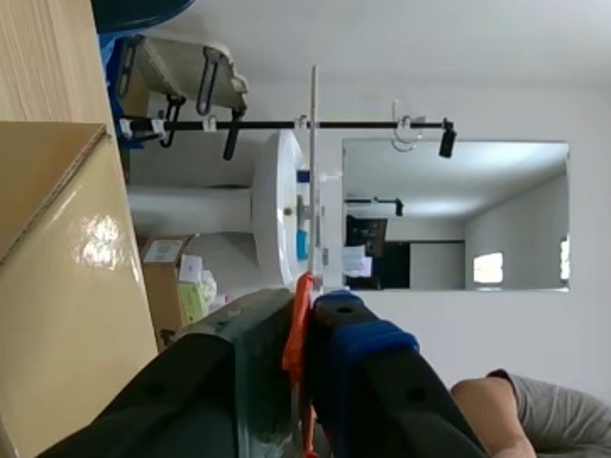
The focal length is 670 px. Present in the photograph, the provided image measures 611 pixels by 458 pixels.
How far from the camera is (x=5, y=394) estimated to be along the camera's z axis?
15.1 cm

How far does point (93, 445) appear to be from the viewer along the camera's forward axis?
0.08 metres

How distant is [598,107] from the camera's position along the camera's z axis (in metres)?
2.52

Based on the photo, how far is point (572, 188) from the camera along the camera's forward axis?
98.83 inches

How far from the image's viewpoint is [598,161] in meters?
2.51

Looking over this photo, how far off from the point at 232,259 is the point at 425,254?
2.871ft

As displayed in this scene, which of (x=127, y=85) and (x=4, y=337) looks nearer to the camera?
(x=4, y=337)

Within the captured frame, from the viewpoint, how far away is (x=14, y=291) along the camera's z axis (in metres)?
0.16

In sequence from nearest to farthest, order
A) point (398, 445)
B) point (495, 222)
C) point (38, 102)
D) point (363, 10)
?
1. point (398, 445)
2. point (38, 102)
3. point (363, 10)
4. point (495, 222)

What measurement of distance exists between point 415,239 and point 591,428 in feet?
6.51

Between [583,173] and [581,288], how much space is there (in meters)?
0.45

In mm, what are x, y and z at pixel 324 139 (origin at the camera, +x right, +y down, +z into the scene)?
(77, -342, 2612)

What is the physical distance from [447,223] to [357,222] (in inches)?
16.13

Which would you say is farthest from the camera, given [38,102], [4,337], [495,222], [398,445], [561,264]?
[495,222]

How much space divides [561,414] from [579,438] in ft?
0.16

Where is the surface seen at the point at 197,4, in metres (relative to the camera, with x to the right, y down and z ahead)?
(-0.310, -0.650, 2.026)

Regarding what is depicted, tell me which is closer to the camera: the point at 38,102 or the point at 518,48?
the point at 38,102

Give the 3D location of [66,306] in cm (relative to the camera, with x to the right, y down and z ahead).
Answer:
(-6.4, 2.1, 18.4)

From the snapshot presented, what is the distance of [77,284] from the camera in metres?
0.19

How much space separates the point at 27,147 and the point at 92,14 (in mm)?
343

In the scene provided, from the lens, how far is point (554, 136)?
2532 mm

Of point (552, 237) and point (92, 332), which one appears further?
point (552, 237)

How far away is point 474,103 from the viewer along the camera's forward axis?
8.436ft
